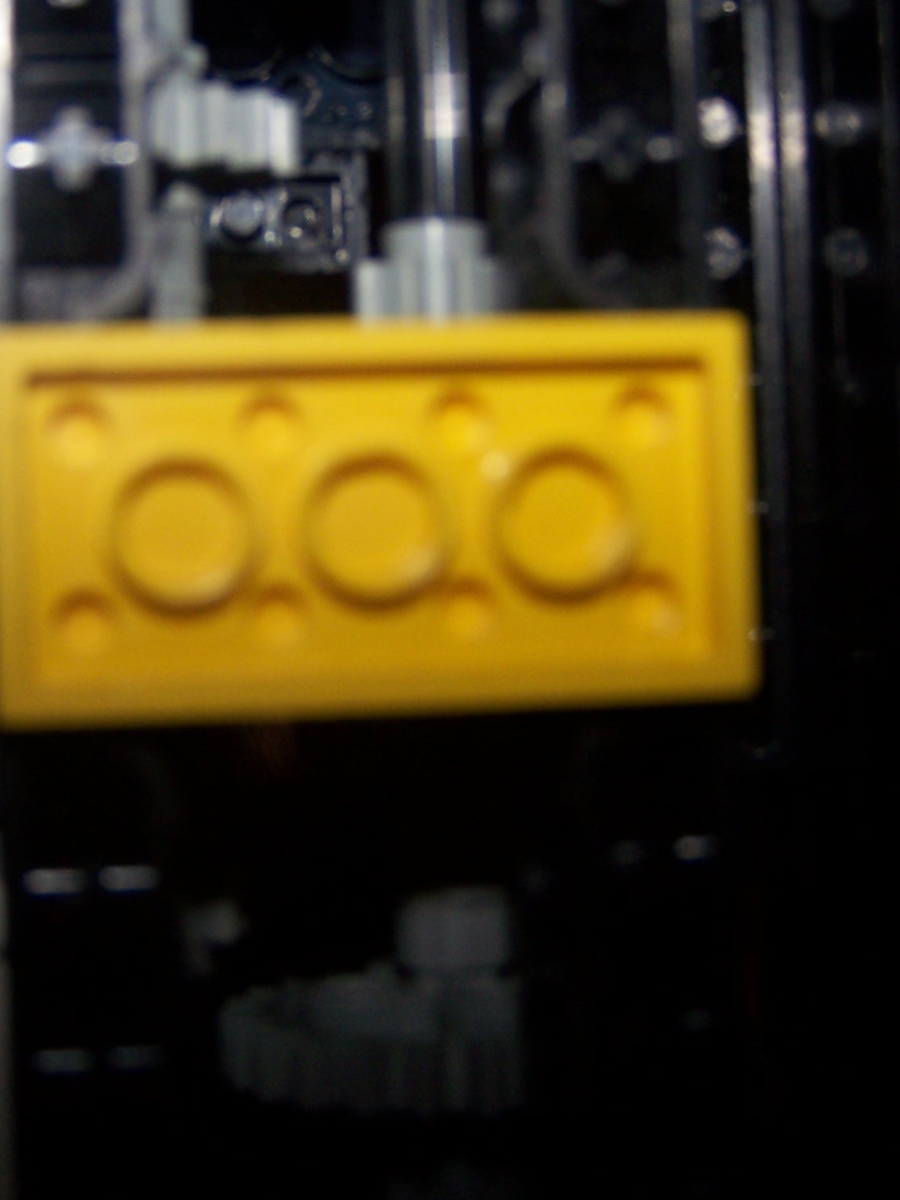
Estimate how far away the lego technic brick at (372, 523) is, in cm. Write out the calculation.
Endpoints: (0, 528), (754, 500)
Physical span ≈ 3.3 cm
Span in the image = sqrt((754 - 0)^2 + (528 - 500)^2) = 755 px
Focal length ≈ 2290 px
Depth = focal length * physical span / span in the image = 2290 * 3.3 / 755 = 10.0 cm
